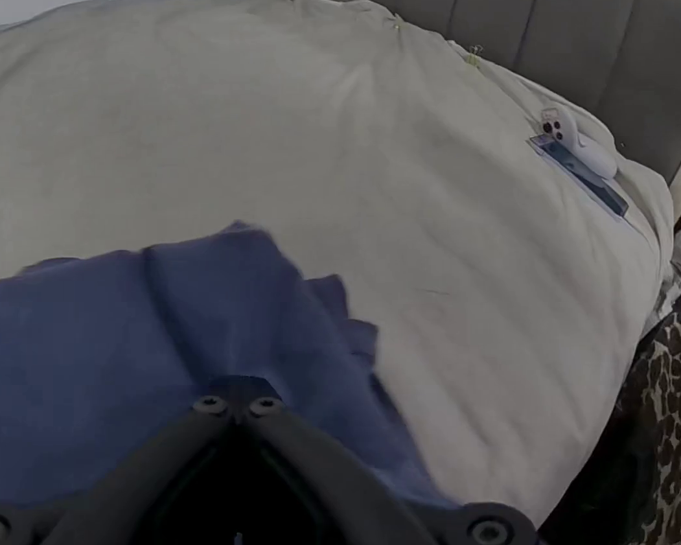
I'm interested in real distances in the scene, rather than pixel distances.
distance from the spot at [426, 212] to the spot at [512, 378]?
approximately 0.131 m
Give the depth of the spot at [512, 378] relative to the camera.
approximately 0.194 m
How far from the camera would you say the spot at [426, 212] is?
approximately 0.267 m
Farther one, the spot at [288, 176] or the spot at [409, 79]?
the spot at [409, 79]
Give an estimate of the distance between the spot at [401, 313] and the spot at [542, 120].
approximately 0.429 m
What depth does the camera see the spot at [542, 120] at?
approximately 0.455 m
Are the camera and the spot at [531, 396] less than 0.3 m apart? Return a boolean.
true
